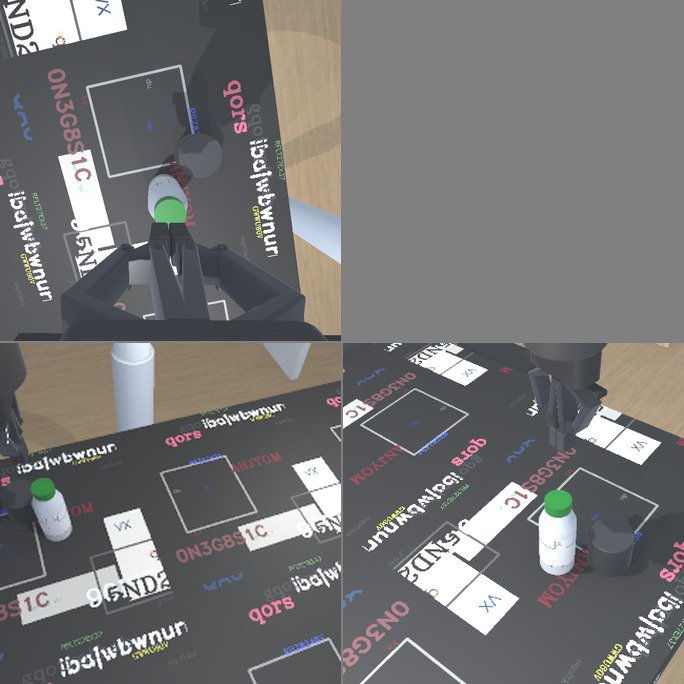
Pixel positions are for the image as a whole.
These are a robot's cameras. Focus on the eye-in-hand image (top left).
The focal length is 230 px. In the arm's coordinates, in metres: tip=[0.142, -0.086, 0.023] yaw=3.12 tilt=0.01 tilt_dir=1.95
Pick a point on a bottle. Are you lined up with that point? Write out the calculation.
Bottle: at (167, 200)
Going straight down, the gripper lands at: (163, 204)
Error right in the picture ≈ 0.004 m
Error up in the picture ≈ 0.004 m
Picture right, in the arm's axes = (cos(yaw), sin(yaw)) = (cos(3.12), sin(3.12)) = (-1.000, 0.022)
Picture up, in the arm's axes = (-sin(yaw), cos(yaw)) = (-0.022, -1.000)
Move = error right × picture right + error up × picture up = 0.004 × (-1.000, 0.022) + 0.004 × (-0.022, -1.000) = (-0.004, -0.004) m
New position = tip + move = (0.142, -0.086) + (-0.004, -0.004) = (0.138, -0.090) m
Distance to move = √((-0.004)² + (-0.004)²) = 0.006 m
Lined up (within 0.02 m)? 0.006 < 0.02, so yes
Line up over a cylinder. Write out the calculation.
Cylinder: at (199, 155)
Going straight down, the gripper lands at: (163, 204)
Error right in the picture ≈ 0.045 m
Error up in the picture ≈ 0.041 m
Picture right, in the arm's axes = (cos(yaw), sin(yaw)) = (cos(3.12), sin(3.12)) = (-1.000, 0.022)
Picture up, in the arm's axes = (-sin(yaw), cos(yaw)) = (-0.022, -1.000)
Move = error right × picture right + error up × picture up = 0.045 × (-1.000, 0.022) + 0.041 × (-0.022, -1.000) = (-0.046, -0.040) m
New position = tip + move = (0.142, -0.086) + (-0.046, -0.040) = (0.096, -0.126) m
Distance to move = √((-0.046)² + (-0.040)²) = 0.061 m
Lined up already (within 0.02 m)? 0.061 ≥ 0.02, so no
